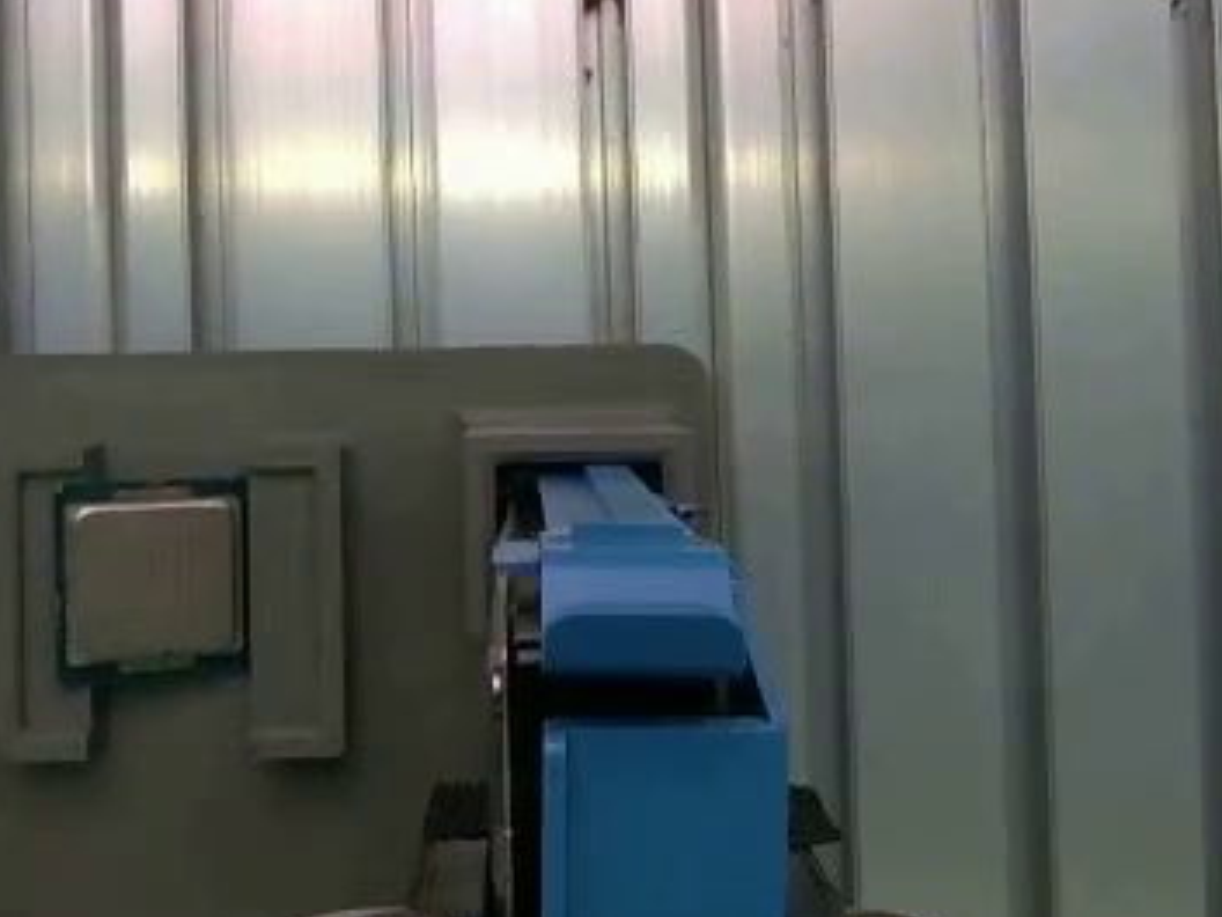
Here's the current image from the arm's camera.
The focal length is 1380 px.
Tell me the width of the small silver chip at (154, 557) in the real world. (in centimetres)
3.2 centimetres
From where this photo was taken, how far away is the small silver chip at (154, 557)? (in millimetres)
Depth: 255 millimetres.
